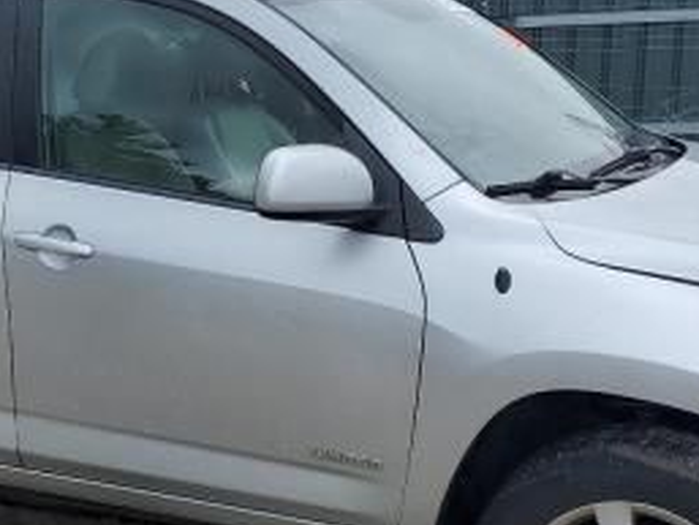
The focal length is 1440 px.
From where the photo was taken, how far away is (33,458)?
3794 mm

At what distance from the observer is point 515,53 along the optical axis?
14.4 feet

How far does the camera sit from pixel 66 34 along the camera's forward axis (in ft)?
12.5

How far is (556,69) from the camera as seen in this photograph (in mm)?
4500

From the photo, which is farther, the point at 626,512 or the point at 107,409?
the point at 107,409

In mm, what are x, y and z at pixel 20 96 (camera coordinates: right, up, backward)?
(-866, 435, -3804)

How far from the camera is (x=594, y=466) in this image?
3.09 metres

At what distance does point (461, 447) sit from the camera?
10.6 ft

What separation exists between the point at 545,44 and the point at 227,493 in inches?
390

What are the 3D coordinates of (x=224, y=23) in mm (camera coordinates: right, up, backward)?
(-310, 588, -3605)

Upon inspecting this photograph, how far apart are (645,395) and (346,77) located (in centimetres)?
106

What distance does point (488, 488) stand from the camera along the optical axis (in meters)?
3.38

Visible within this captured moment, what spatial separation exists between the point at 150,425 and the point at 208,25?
1009mm

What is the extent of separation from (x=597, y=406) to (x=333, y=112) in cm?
92

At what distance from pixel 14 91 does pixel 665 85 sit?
31.6 feet

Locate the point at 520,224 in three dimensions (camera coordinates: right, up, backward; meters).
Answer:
(0.38, 0.08, -3.23)

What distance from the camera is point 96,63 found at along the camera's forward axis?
376cm

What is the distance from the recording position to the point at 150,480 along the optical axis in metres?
3.65

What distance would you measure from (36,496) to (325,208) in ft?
5.22
